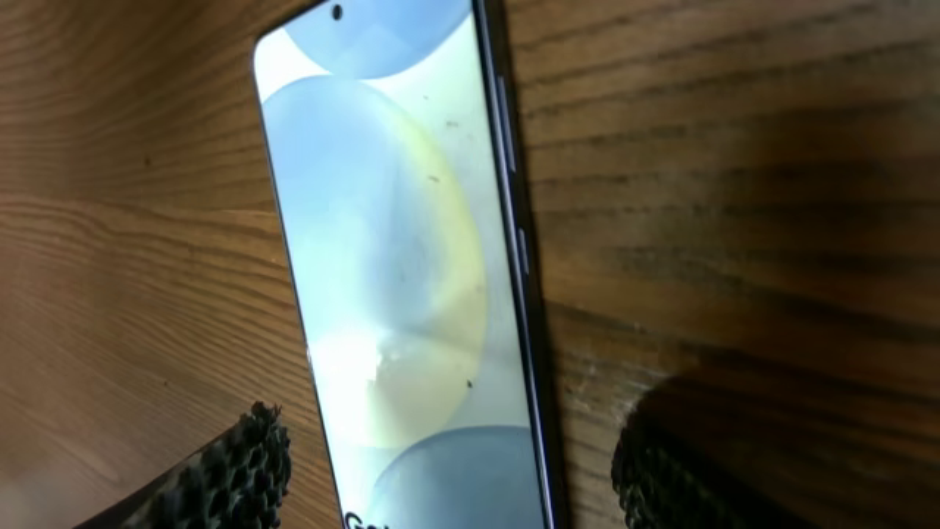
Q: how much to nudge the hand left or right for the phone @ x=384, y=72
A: left by 2 centimetres
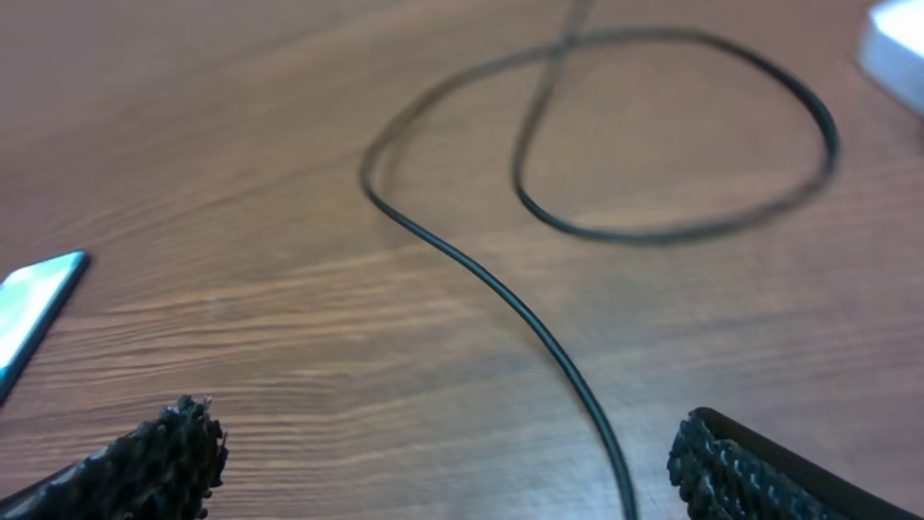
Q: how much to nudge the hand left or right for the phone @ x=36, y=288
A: left by 32 centimetres
